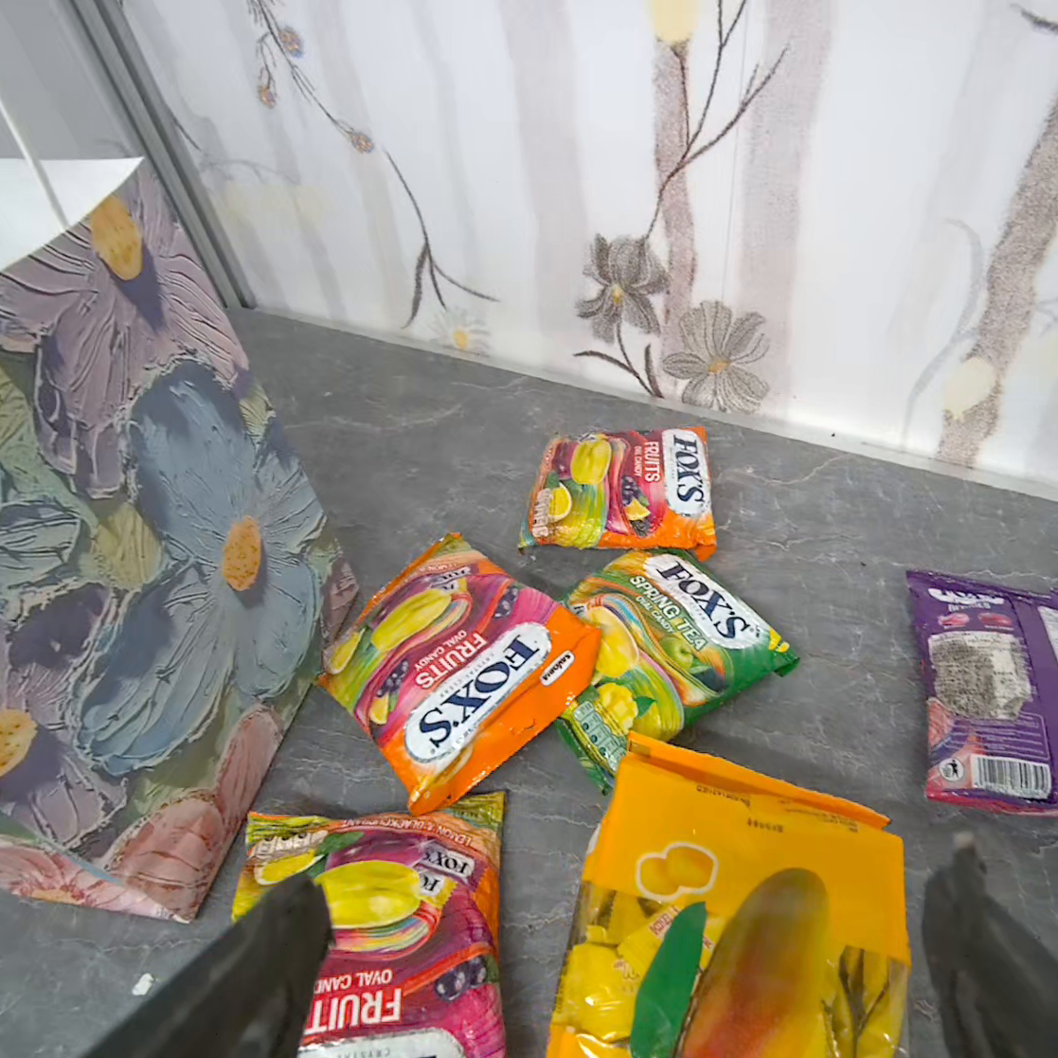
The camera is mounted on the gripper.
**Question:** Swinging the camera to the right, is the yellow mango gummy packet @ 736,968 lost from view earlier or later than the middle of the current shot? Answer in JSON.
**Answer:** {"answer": "later"}

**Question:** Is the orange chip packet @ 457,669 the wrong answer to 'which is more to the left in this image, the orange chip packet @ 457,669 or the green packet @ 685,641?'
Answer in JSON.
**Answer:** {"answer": "no"}

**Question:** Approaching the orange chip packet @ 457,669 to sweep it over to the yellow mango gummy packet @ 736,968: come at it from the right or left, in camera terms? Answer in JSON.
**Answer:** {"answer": "left"}

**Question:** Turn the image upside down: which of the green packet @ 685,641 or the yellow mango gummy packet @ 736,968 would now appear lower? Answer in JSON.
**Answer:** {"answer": "the green packet"}

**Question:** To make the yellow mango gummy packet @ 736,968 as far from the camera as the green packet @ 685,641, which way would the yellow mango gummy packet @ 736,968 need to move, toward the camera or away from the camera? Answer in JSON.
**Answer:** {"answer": "away from the camera"}

